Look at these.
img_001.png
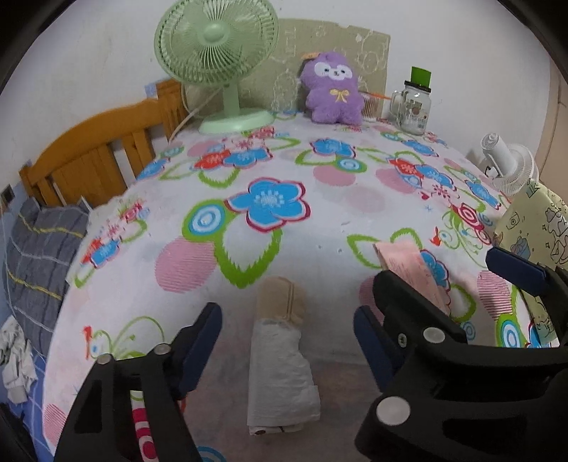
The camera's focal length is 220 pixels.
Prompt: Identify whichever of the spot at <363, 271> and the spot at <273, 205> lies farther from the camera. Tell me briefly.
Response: It's the spot at <273, 205>.

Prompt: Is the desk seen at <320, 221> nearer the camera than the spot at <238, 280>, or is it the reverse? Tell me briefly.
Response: The spot at <238, 280>.

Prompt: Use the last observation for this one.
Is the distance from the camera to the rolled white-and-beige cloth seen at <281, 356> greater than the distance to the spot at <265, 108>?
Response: Nope.

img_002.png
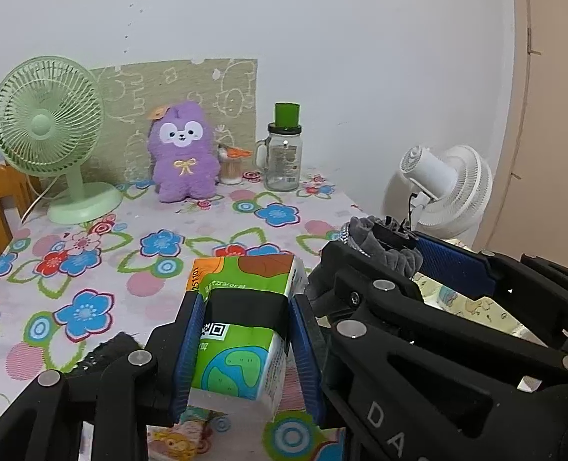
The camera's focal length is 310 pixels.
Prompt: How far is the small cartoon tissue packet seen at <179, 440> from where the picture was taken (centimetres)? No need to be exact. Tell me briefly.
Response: The camera is 19 centimetres from the small cartoon tissue packet seen at <179, 440>.

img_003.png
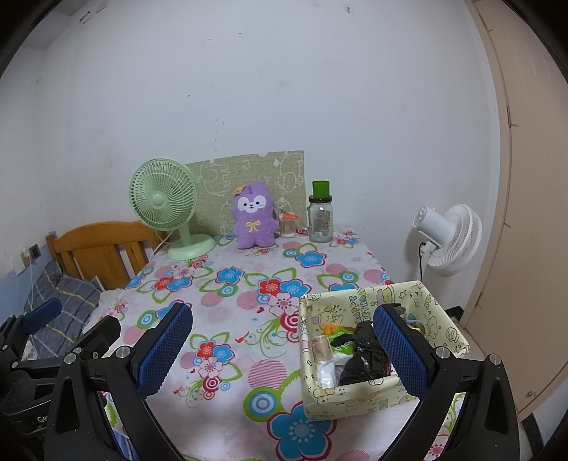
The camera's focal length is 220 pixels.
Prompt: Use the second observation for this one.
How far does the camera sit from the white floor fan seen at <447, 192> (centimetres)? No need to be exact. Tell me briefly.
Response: 78 centimetres from the camera.

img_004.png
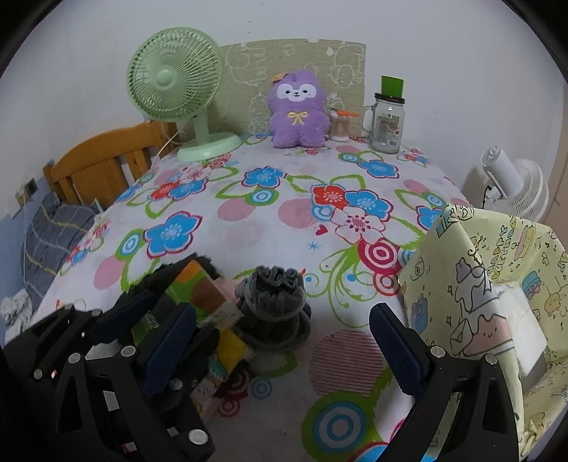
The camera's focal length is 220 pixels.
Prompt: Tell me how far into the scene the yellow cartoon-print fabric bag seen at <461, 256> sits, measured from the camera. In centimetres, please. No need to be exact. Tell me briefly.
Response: Maybe 9 centimetres.

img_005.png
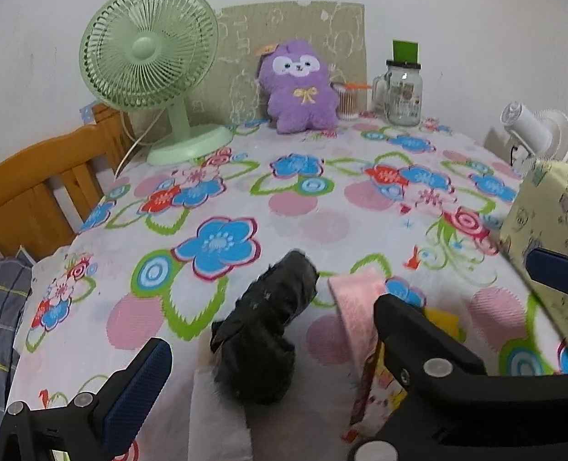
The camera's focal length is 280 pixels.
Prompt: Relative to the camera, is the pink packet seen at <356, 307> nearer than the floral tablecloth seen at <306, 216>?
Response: Yep.

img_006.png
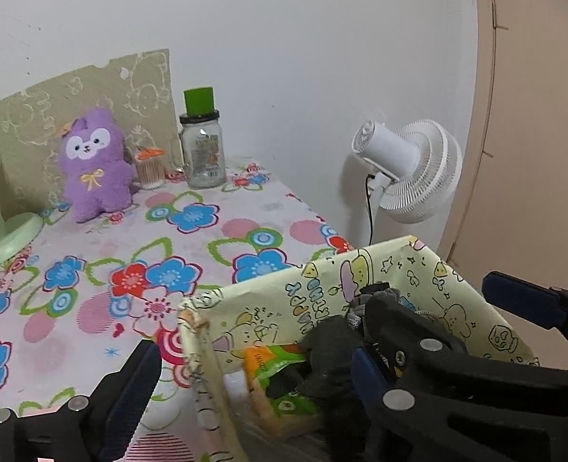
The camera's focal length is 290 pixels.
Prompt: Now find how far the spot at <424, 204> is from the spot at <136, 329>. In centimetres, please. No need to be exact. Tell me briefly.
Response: Looks like 63 centimetres.

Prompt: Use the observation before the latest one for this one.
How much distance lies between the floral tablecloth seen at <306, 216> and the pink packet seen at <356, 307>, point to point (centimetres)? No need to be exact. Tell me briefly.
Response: About 13 centimetres apart.

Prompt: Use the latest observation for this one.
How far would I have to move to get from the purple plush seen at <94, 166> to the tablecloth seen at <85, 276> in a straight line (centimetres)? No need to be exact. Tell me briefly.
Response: Just about 22 centimetres.

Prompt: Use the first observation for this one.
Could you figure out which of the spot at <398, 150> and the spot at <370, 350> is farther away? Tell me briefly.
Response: The spot at <398, 150> is further.

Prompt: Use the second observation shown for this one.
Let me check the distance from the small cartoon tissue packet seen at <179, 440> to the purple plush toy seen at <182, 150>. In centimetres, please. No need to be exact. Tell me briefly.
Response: Best guess: 52 centimetres.

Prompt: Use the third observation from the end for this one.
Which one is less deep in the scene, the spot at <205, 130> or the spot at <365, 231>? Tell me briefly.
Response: I'd say the spot at <365, 231>.

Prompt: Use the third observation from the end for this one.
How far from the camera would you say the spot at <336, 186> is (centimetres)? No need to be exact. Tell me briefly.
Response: Close to 33 centimetres.

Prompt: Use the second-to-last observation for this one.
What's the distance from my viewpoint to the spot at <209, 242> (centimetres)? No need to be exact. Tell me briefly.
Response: Maybe 27 centimetres.

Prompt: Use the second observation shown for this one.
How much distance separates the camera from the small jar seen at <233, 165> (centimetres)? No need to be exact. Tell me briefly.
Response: The small jar seen at <233, 165> sits about 67 centimetres away.

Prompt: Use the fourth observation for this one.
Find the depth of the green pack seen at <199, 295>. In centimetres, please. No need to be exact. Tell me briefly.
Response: 13 centimetres.

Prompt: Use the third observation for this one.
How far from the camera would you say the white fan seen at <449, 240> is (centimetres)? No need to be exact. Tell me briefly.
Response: Its depth is about 62 centimetres.

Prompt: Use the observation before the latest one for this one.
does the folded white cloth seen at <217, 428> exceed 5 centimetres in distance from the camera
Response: Yep.

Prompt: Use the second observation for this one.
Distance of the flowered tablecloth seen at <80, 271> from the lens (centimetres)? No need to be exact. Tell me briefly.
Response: Its depth is about 38 centimetres.

